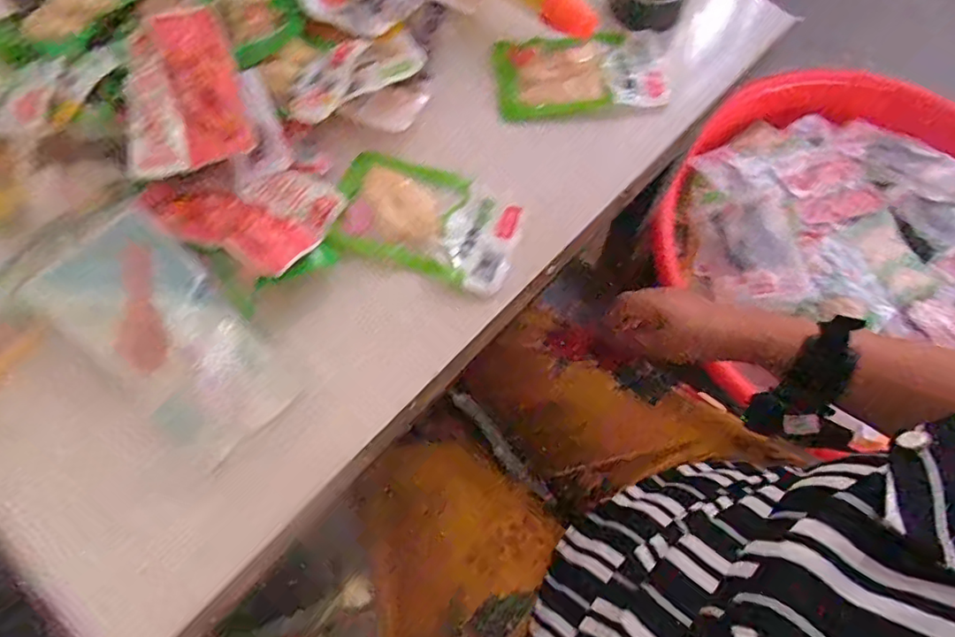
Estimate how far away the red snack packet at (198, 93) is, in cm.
40.8
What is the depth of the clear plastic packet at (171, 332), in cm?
36.6
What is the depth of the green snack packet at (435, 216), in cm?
41.9
